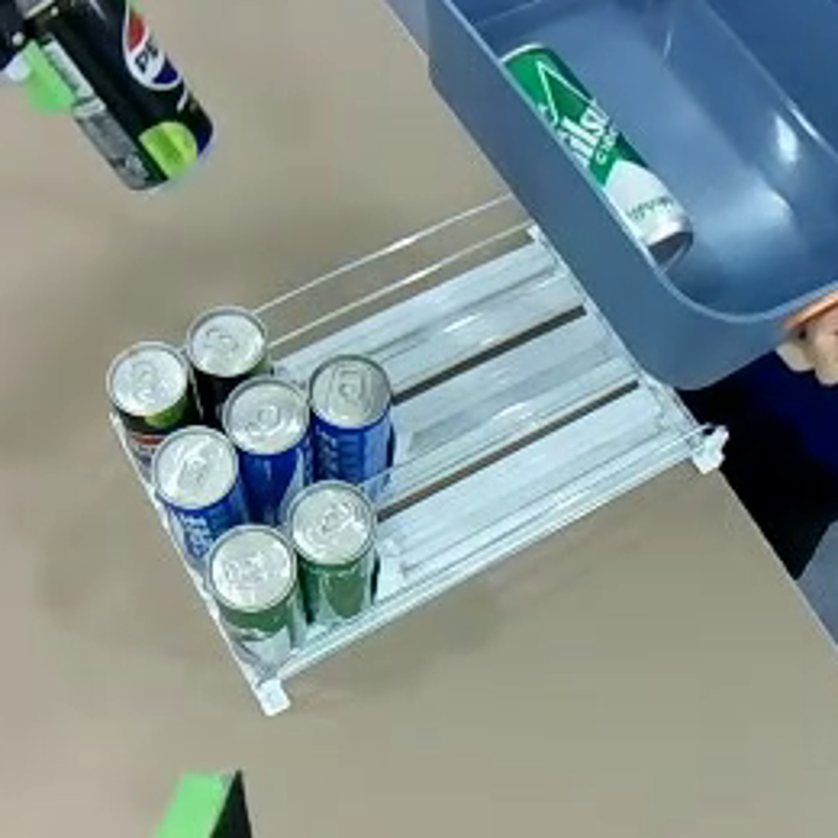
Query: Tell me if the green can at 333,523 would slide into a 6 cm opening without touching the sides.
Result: Yes
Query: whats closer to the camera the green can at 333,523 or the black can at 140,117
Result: black can
